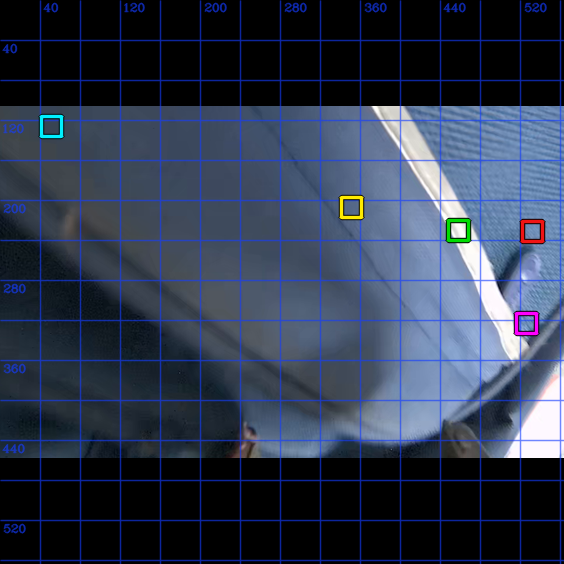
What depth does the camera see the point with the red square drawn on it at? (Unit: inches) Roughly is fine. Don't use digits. Four inches
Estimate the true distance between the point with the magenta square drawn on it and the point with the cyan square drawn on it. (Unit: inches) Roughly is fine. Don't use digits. Six inches
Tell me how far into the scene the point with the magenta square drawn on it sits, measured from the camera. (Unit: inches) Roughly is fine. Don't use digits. Five inches
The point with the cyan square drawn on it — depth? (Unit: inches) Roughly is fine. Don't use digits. Two inches
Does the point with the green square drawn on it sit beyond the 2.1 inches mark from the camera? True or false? True
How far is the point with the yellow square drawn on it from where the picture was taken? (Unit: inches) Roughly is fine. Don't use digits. Three inches
